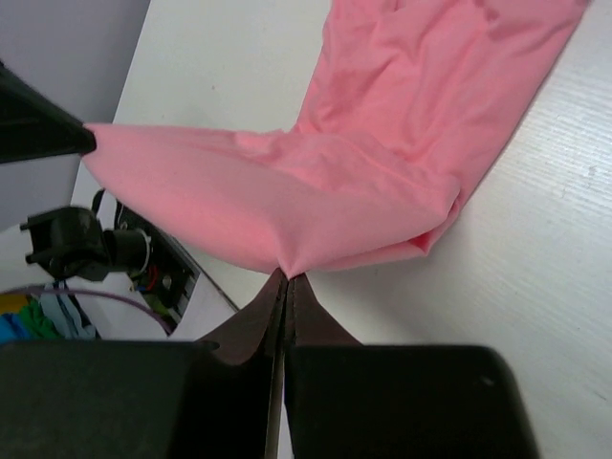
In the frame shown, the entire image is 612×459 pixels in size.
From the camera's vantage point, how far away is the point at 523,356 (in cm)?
25.9

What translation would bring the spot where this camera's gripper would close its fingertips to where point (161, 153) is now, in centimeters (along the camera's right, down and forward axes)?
(-8.3, -6.7, 8.1)

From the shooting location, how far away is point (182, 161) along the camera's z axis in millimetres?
221

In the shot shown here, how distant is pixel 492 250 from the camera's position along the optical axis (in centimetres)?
27.5

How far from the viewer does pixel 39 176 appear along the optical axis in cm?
69.2

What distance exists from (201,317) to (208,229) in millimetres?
325

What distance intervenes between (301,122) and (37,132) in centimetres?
23.2

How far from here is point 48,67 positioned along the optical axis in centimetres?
61.4

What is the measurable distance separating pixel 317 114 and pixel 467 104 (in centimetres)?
14.4

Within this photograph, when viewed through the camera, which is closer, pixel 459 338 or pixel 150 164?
pixel 150 164

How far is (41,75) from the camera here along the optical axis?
614 mm

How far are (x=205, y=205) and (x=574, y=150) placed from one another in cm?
24.1

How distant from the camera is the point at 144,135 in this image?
0.801ft

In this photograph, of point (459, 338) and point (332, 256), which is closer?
point (332, 256)

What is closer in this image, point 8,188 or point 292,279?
point 292,279

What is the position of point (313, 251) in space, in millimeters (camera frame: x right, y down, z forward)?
(3, 6, 150)

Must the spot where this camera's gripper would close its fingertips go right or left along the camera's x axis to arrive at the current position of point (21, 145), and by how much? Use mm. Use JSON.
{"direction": "left", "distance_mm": 186}

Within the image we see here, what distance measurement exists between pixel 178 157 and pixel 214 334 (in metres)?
0.165

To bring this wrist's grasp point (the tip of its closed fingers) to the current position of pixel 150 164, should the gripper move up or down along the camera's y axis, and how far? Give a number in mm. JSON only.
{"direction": "up", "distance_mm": 60}

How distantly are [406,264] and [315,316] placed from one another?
0.235m

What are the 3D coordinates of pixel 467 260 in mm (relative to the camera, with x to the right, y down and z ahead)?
(123, 19, 286)

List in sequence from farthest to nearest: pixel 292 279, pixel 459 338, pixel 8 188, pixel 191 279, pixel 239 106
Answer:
pixel 8 188
pixel 191 279
pixel 239 106
pixel 459 338
pixel 292 279

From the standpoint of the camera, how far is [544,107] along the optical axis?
0.852 ft

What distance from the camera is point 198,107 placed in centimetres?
51.2

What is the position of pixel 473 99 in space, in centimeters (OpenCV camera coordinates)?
(13.1, -10.6, 29.0)

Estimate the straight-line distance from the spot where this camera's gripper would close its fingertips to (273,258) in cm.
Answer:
1.1

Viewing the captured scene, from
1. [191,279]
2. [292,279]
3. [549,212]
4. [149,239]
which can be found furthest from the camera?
[149,239]
